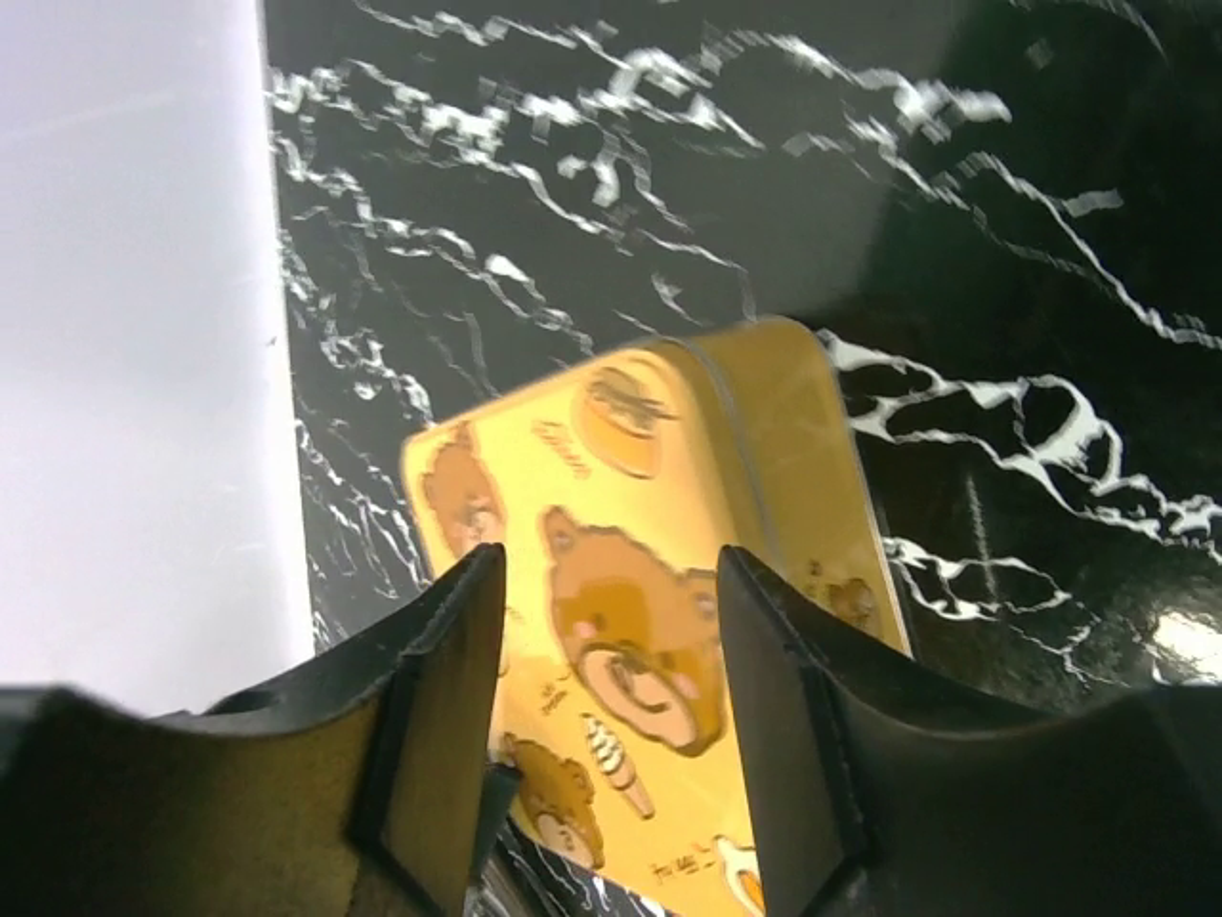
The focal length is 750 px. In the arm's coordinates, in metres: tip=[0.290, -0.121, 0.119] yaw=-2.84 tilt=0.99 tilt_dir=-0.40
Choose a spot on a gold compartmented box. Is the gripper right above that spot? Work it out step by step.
Gold compartmented box: at (669, 449)
Where the gripper would land: (887, 462)
Offset right in the picture ≈ -0.025 m
Offset up in the picture ≈ 0.011 m
Picture right, in the arm's axes = (cos(yaw), sin(yaw)) = (cos(-2.84), sin(-2.84)) = (-0.955, -0.297)
Picture up, in the arm's axes = (-sin(yaw), cos(yaw)) = (0.297, -0.955)
Move = offset right * picture right + offset up * picture up = -0.025 * (-0.955, -0.297) + 0.011 * (0.297, -0.955) = (0.027, -0.003) m
New position = tip + move = (0.290, -0.121) + (0.027, -0.003) = (0.317, -0.124) m
Distance to move = sqrt(0.027^2 + (-0.003)^2) = 0.027 m
Lined up (within 0.02 m)? 0.027 >= 0.02, so no
